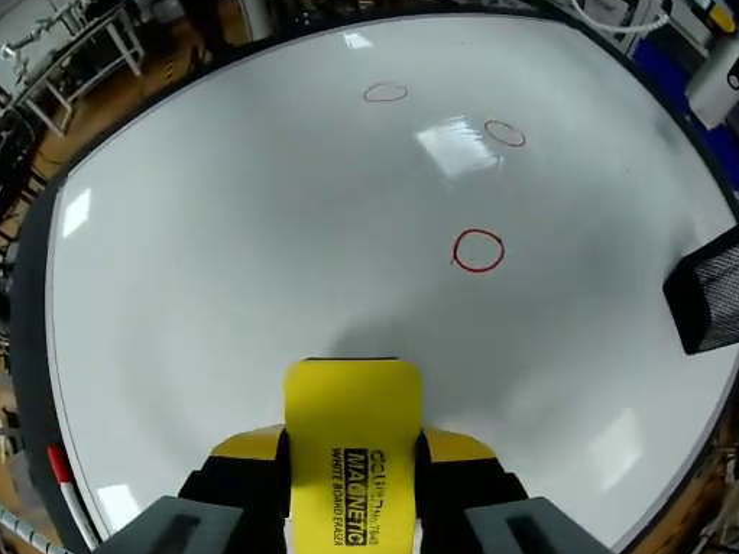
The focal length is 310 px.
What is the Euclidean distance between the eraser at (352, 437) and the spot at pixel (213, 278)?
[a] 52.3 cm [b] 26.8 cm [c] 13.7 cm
c

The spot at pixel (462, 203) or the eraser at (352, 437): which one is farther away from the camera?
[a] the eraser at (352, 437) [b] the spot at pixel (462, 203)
b

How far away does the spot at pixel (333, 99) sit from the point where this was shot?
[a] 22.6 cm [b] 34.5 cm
a

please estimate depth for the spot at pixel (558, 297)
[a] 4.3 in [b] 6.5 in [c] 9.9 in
b

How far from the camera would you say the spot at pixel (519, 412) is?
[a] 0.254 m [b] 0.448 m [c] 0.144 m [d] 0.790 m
c

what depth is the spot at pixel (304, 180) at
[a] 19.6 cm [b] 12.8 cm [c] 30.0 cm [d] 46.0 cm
a

